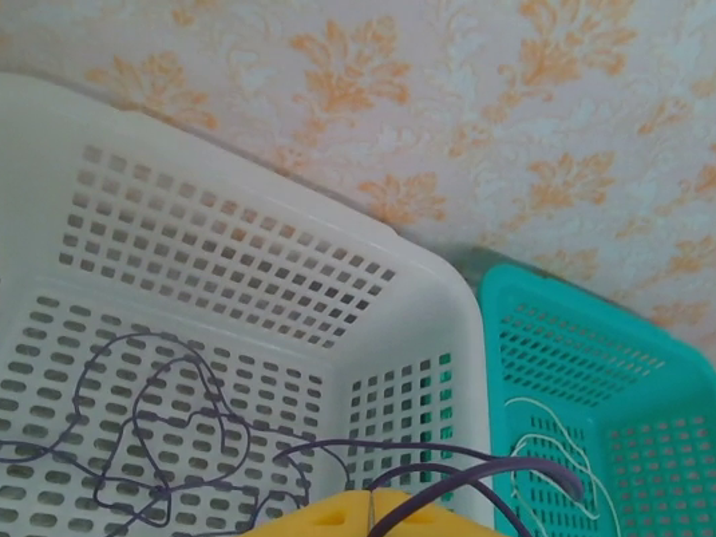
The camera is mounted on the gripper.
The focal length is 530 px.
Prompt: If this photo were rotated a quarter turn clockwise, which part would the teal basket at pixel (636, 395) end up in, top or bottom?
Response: Bottom.

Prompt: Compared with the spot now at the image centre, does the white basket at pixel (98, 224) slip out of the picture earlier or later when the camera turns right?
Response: Earlier.

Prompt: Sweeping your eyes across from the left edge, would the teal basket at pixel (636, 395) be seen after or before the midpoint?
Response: After.

